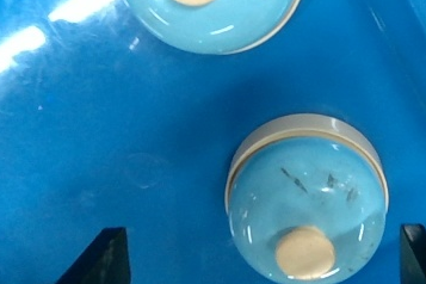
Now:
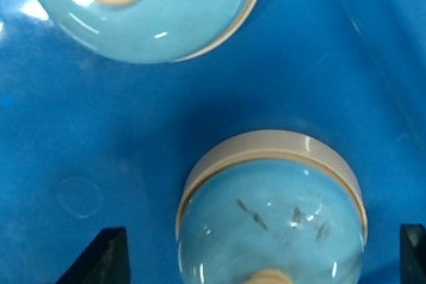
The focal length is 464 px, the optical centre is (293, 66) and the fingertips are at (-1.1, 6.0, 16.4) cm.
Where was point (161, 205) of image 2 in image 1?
[211, 178]
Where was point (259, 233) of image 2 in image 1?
[299, 194]
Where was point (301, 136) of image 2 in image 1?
[329, 118]
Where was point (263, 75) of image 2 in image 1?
[300, 66]
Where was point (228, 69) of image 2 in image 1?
[272, 60]
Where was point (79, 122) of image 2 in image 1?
[146, 104]
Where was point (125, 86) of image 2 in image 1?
[185, 75]
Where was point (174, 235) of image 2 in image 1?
[224, 204]
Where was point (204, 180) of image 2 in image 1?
[250, 155]
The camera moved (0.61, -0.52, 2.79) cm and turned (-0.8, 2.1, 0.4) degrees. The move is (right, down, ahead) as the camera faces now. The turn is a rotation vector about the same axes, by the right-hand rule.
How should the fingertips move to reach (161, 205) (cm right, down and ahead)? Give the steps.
In image 1: (211, 178)
Lens distortion: small
Without the rotation = (211, 178) rotated by (0.8, -2.1, -0.4) degrees = (194, 173)
Shift in x = 194 - 161 = 33 px
Pixels from centre = 194 - 293 = -99 px
Depth = (focal length * move right - pixels from centre * move ahead) / shift = (464 * 0.61 - (-99) * 2.79) / 33 = (283.04 - (-276.21)) / 33 = 559.25 / 33 = 16.9 cm
Right of the camera = (x - centre x) * depth / focal length = (161 - 293) * 16.9 / 464 = -4.8 cm
Down from the camera = (y - centre y) * depth / focal length = (205 - 66) * 16.9 / 464 = 5.1 cm
Offset = (right, down, depth) - fingertips = (-4.8, 5.1, 16.9) - (-1.1, 6.0, 16.4) = (-3.7, -0.9, 0.5) cm
Is that point where the fingertips would close? maybe
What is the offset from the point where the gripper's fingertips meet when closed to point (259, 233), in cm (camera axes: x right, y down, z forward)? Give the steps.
In image 1: (299, 194)
Lens distortion: small
Without the rotation = (299, 194) rotated by (0.8, -2.1, -0.4) degrees = (283, 187)
Shift in y = 187 - 233 = -46 px
Pixels from centre = 187 - 66 = 121 px
Depth = (focal length * move down - pixels from centre * move ahead) / shift = (464 * (-0.52) - 121 * 2.79) / (-46) = (-241.28 - 337.59) / (-46) = -578.87 / (-46) = 12.6 cm
Right of the camera = (x - centre x) * depth / focal length = (259 - 293) * 12.6 / 464 = -0.9 cm
Down from the camera = (y - centre y) * depth / focal length = (233 - 66) * 12.6 / 464 = 4.5 cm
Offset = (right, down, depth) - fingertips = (-0.9, 4.5, 12.6) - (-1.1, 6.0, 16.4) = (0.2, -1.5, -3.8) cm
Is that point where the fingertips would close? no
